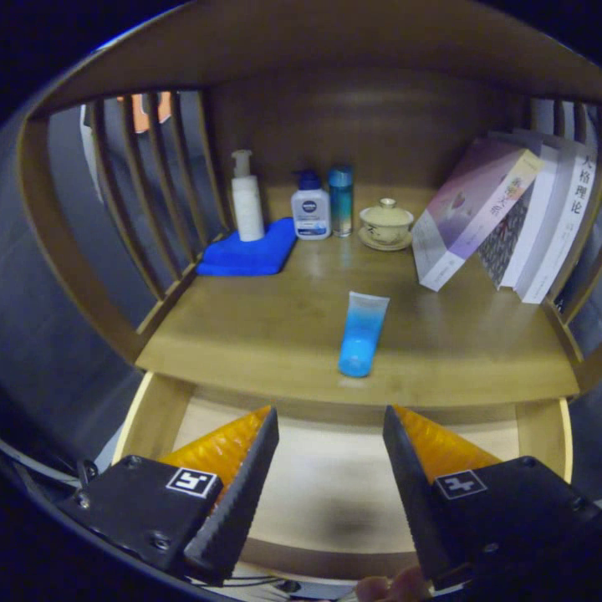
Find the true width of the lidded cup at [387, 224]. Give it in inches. I'd put it at 3.1 inches.
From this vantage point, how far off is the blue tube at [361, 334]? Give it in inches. Maybe 9.8 inches.
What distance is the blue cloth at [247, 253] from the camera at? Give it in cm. Approximately 37.5 centimetres.
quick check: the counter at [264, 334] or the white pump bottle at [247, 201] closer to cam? The counter is in front.
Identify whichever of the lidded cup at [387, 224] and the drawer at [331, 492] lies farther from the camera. The lidded cup is deeper.
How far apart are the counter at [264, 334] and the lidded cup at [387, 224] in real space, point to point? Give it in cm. About 24.1 centimetres apart.
